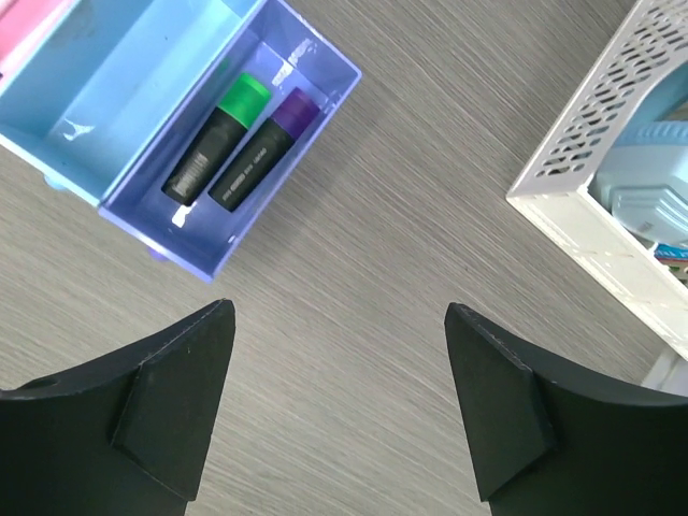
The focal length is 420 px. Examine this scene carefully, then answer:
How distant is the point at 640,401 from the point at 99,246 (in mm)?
334

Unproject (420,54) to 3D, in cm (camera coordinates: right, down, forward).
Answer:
(6.3, -17.1, 35.3)

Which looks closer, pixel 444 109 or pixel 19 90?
pixel 19 90

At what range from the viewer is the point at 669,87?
0.30 meters

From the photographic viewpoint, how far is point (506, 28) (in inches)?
14.57

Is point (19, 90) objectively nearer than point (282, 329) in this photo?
Yes

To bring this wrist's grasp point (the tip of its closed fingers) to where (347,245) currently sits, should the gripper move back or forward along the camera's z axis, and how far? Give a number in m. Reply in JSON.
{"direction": "forward", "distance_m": 0.203}

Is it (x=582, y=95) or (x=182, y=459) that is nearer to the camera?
(x=182, y=459)

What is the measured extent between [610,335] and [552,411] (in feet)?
1.41

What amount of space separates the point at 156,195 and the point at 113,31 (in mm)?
110

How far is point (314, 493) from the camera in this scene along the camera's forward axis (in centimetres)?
36.5

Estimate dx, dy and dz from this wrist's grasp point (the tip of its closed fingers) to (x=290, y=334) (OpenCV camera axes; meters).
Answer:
(-0.042, 0.046, 0.198)

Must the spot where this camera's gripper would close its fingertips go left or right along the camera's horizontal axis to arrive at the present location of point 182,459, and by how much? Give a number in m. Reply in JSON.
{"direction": "left", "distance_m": 0.038}

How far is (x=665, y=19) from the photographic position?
1.129ft

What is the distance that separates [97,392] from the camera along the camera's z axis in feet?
0.22

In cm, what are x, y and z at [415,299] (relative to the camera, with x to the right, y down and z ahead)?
(6.1, 3.7, 37.1)

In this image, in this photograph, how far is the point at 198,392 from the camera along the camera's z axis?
114 mm

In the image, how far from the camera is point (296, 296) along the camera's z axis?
1.134ft

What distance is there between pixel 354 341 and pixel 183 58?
258 mm

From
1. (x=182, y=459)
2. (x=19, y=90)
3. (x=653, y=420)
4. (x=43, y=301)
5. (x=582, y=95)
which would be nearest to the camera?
(x=653, y=420)

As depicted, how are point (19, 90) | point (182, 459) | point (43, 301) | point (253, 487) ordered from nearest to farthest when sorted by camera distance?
point (182, 459) → point (19, 90) → point (43, 301) → point (253, 487)

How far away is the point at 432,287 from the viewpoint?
0.38 m

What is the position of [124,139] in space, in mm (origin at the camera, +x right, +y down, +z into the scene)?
(-160, -85, 302)

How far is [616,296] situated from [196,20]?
45.3cm

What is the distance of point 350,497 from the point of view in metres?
0.37

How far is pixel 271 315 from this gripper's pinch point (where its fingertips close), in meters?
0.20

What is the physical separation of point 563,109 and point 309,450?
0.39m
